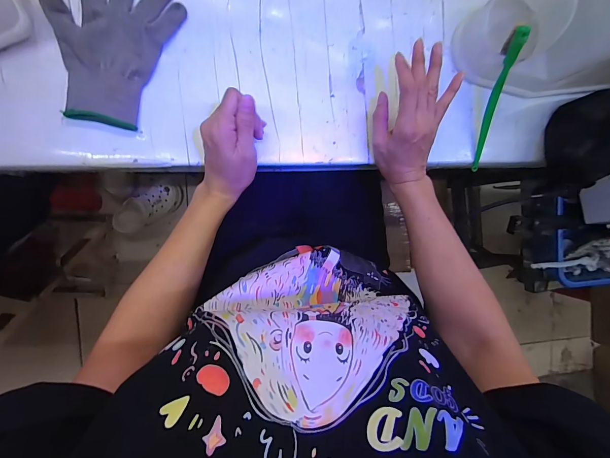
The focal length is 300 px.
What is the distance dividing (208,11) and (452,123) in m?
0.351

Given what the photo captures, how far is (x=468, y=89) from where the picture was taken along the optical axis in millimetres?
416

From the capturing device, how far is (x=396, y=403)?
0.183m

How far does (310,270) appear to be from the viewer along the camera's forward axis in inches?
13.57

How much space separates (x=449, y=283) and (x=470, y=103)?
0.861 feet

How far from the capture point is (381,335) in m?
0.220

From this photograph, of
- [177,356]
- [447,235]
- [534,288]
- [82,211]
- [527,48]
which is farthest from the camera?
[82,211]

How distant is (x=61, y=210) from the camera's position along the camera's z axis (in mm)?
1001

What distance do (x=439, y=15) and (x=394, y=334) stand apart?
42.0 cm

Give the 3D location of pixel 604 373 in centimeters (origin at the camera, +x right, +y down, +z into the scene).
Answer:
(134.9, 65.1, 133.8)

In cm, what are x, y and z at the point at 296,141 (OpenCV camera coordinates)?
(-1.1, -11.3, 38.2)

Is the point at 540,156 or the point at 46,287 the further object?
the point at 46,287

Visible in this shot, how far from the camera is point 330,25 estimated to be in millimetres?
376

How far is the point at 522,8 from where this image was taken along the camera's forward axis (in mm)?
370

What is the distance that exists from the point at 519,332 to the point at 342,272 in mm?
1478

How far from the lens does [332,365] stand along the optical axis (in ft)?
0.663

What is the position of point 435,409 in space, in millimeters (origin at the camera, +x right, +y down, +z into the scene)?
(78, 109, 179)

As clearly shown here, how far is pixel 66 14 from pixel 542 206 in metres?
0.869

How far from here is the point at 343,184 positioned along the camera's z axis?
1.503 feet

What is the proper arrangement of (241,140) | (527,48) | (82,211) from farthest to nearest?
(82,211) → (527,48) → (241,140)

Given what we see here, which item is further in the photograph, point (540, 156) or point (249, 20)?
point (540, 156)

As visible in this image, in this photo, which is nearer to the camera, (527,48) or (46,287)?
(527,48)

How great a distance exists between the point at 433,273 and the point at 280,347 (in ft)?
0.695
